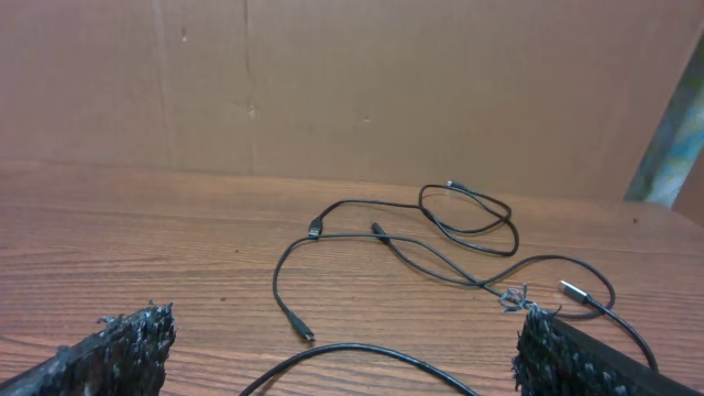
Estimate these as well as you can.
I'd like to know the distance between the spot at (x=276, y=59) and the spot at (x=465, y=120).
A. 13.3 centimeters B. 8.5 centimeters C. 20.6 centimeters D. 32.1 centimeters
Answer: D. 32.1 centimeters
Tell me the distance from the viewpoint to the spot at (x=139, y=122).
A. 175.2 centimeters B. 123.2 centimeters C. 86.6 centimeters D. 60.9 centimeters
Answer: D. 60.9 centimeters
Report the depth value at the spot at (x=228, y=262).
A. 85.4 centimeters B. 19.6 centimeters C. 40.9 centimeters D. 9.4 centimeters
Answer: C. 40.9 centimeters
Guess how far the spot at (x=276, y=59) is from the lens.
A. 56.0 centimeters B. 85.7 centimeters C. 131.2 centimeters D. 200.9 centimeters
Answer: A. 56.0 centimeters
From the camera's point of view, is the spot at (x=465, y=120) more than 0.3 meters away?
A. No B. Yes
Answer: B. Yes
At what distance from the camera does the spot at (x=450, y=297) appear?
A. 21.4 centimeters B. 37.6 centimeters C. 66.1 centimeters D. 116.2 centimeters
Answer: B. 37.6 centimeters
